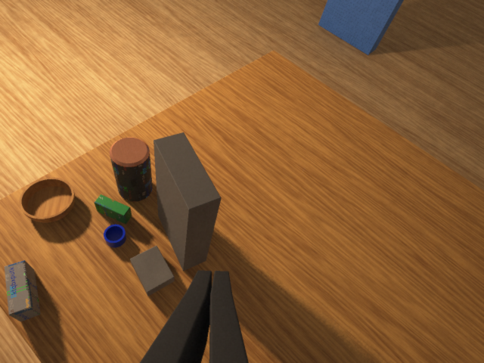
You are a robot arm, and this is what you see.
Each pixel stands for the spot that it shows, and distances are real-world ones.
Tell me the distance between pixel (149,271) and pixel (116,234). 10.2 centimetres
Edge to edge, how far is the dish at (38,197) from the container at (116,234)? 7.9 centimetres
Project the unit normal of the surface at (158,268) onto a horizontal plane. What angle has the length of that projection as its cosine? 90°
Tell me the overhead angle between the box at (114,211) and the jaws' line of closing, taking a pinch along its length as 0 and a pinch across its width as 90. 20°
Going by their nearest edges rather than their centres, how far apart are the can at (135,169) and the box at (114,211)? 2.3 centimetres
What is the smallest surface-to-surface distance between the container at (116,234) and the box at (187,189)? 6.7 centimetres
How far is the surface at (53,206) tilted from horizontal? 0°
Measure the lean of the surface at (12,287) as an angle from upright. 90°
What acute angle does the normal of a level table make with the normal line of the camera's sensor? 36°
